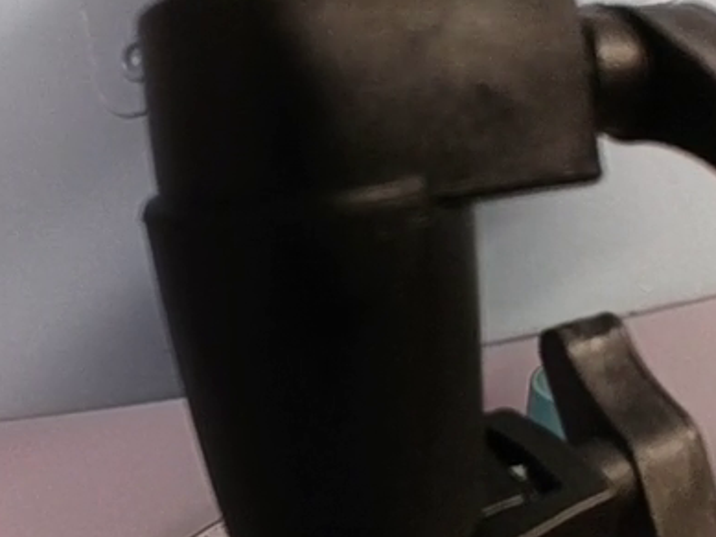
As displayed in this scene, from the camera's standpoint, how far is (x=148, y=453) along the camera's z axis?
0.598 metres

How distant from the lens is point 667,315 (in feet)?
1.965

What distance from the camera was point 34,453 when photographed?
0.507m

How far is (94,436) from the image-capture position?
0.554 metres

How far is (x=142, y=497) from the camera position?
597 mm

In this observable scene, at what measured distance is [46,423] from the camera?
0.517m

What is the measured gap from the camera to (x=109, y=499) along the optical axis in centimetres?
56.9
